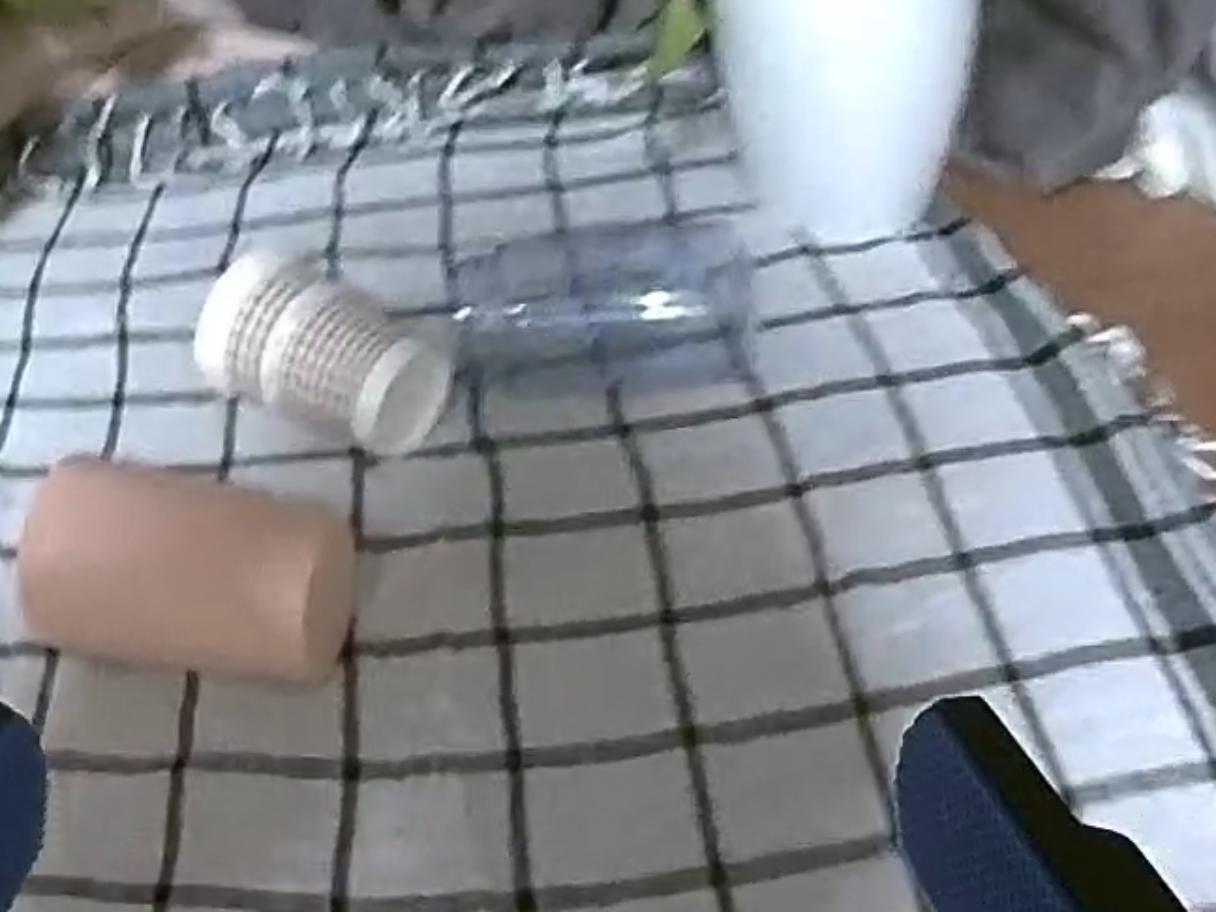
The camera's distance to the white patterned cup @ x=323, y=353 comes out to 47 cm.
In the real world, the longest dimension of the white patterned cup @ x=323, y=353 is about 11 cm.
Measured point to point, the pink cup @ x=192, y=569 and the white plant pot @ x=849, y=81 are 37 cm apart.
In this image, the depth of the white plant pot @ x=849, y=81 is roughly 51 cm.
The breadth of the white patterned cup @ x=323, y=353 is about 6 cm.
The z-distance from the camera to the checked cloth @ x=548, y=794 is 35 cm.
